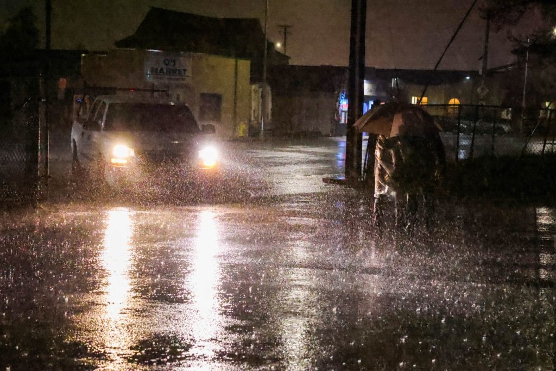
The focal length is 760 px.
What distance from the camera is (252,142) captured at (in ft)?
129

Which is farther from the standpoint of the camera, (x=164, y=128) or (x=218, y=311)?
(x=164, y=128)

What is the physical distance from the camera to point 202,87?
44.7 m

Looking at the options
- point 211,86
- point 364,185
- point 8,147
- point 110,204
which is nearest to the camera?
point 110,204

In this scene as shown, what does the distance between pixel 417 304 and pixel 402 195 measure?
3801 mm

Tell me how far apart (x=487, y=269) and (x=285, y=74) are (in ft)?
169

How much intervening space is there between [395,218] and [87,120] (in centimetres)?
756

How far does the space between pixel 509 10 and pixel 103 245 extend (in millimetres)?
14153

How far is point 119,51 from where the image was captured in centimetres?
4341

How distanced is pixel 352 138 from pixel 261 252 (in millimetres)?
8445

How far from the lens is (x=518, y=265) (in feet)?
28.8

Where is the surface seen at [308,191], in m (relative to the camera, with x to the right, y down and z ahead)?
(0.64, 0.13, 15.83)

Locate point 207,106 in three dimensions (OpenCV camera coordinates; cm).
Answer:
(-425, -471, 4550)

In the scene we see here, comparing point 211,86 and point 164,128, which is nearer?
point 164,128

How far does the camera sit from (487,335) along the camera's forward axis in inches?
232

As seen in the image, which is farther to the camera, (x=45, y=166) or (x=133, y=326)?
(x=45, y=166)

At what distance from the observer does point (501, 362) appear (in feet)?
17.4

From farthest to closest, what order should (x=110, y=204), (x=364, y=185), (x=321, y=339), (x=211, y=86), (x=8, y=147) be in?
(x=211, y=86) → (x=8, y=147) → (x=364, y=185) → (x=110, y=204) → (x=321, y=339)

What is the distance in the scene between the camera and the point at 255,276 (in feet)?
25.4

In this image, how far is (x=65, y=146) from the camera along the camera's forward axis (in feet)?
97.0

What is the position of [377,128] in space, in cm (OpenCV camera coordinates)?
(142, -82, 1084)

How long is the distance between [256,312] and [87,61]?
40.9m

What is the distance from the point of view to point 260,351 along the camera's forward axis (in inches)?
211
